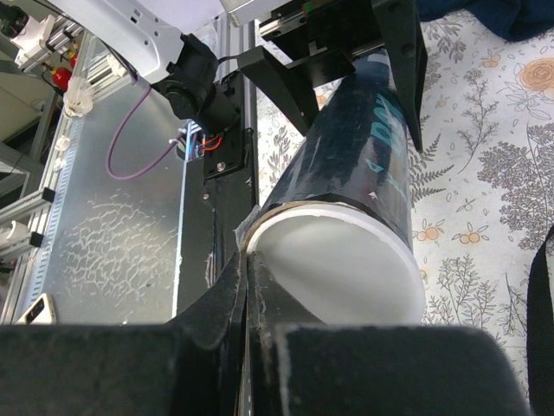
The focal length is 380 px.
Prompt: Quick sanity check: pixel (307, 161) more than 300 mm out from the camera? Return a boolean.
Response: false

Prompt: Quick sanity check: pixel (34, 298) more than 1000 mm out from the camera? Return a boolean.
Response: false

Prompt: Quick sanity check: pixel (547, 367) more than 100 mm out from the camera? Return a boolean.
Response: true

Prompt: Quick sanity check: pixel (235, 146) more than 400 mm out from the camera? Return a boolean.
Response: true

